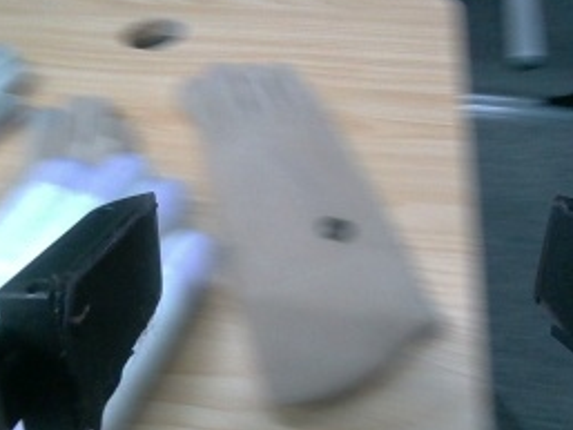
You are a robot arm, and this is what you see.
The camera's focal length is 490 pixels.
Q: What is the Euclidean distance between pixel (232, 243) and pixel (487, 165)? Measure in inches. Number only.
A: 38.3
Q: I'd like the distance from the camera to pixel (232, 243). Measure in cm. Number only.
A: 25.0
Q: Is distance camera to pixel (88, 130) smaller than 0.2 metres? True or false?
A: False.
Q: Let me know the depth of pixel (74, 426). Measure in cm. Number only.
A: 6.9
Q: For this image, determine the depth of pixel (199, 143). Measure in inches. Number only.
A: 12.4
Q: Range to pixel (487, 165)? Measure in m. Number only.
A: 1.085
